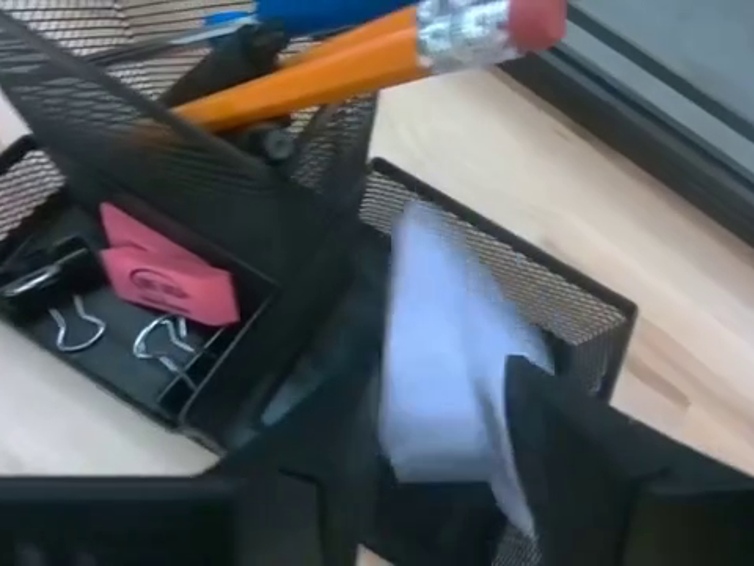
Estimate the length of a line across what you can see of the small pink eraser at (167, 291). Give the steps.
Physical size ≈ 2.0 cm
Opposite edges: (162, 310), (177, 258)
Size in the image = √((177 − 162)² + (310 − 258)²) = 54 px
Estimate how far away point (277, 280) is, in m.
0.16
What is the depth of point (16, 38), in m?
0.12
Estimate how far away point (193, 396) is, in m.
0.14
